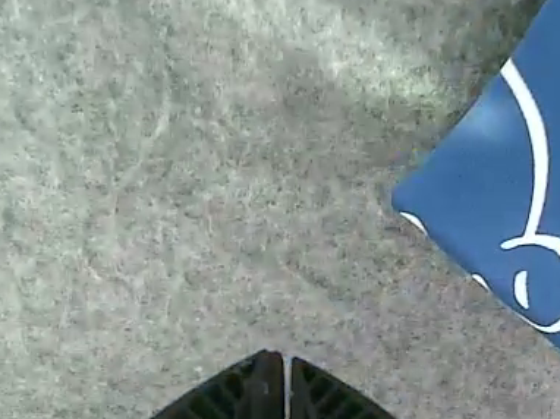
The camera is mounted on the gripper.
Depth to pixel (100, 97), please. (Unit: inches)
It's roughly 8.2 in from the lens.

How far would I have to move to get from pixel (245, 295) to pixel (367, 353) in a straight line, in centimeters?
That's roughly 4.8 cm.

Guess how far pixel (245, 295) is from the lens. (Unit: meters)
The camera is 0.226 m from pixel (245, 295).

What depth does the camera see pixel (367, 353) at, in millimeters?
230 mm or so.

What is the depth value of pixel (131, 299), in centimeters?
That's 23.1 cm.

